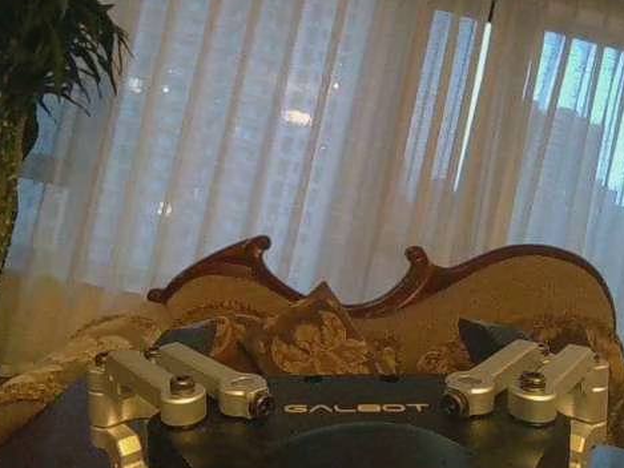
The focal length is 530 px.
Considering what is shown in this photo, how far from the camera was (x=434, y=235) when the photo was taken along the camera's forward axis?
255.6cm

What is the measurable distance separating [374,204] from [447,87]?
0.67 meters

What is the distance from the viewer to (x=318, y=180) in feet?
8.16

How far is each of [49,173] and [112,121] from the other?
370 mm

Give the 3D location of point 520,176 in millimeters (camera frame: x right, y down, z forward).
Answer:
(1036, -288, 2581)

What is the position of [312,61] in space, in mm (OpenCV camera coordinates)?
(0, -818, 2447)

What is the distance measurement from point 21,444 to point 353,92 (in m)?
2.28

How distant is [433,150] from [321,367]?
1414 millimetres

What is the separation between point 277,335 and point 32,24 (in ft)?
3.94

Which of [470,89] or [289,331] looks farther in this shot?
[470,89]

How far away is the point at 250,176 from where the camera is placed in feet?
8.06

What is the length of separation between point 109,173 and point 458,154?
5.436 ft

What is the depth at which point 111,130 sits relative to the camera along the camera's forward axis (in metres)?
2.39

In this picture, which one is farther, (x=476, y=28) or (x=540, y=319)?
(x=476, y=28)

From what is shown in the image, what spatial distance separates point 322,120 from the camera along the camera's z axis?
2.47 m

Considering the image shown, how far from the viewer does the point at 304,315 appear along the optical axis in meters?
1.57

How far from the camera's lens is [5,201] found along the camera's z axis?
1.66 metres

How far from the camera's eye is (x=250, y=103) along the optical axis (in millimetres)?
2436

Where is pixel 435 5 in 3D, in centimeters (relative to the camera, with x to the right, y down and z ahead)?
(60.0, -110.6, 247.9)

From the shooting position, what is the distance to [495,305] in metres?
1.85

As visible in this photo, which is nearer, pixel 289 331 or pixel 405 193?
pixel 289 331
